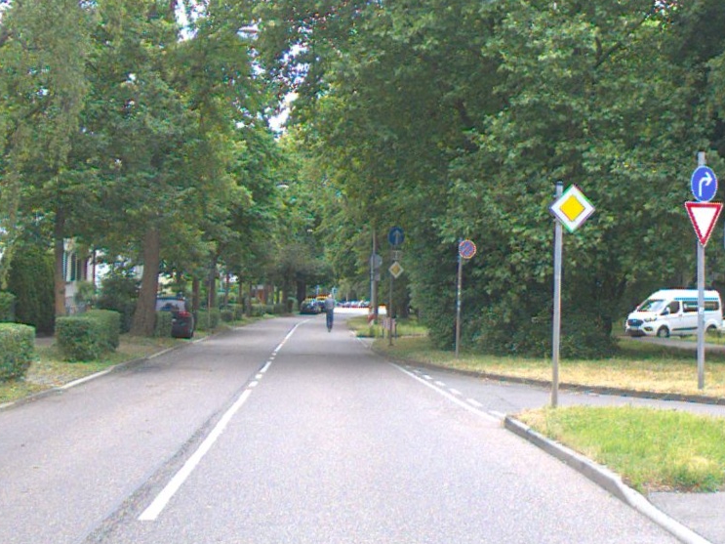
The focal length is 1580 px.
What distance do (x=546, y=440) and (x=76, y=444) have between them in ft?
16.4

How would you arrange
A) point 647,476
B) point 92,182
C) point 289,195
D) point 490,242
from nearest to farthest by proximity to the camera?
point 647,476 → point 92,182 → point 490,242 → point 289,195

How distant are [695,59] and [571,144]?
370 centimetres

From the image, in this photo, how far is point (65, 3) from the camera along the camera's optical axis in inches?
1061

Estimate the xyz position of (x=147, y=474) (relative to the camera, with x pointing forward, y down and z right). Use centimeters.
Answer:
(1414, 172, -191)

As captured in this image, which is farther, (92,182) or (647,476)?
(92,182)

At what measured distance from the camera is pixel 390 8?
40.4 metres

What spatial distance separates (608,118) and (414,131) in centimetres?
1096

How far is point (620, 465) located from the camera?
43.7 ft

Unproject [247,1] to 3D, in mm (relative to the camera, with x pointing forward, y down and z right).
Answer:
(43374, -7043, -3132)

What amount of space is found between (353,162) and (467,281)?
35.8 feet

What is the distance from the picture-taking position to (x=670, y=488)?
40.4 ft

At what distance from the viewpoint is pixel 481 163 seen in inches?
1564

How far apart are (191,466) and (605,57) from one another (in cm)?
3351

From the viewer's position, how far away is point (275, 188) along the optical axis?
75.9 metres

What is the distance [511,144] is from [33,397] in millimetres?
16834

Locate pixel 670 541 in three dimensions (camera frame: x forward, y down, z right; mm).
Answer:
(10184, 1675, 2012)

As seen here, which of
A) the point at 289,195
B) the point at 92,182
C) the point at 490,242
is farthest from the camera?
the point at 289,195

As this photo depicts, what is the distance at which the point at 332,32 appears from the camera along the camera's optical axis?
42602 millimetres

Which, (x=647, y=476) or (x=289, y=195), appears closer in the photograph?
(x=647, y=476)

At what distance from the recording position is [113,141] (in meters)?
42.0

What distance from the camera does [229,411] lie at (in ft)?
71.2

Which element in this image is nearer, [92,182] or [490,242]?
[92,182]
